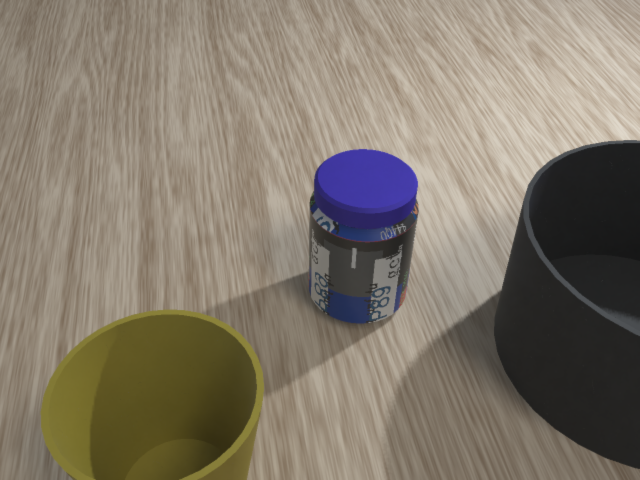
Measured from the camera, the point at [461, 441] is 0.369 m away.
The point at [64, 334] has a depth from the camera of 0.418 m.
From the viewpoint of this photo, the jar seen at [361, 234] is 0.374 m away.
The camera is separated from the point at [566, 49] by 0.705 m.
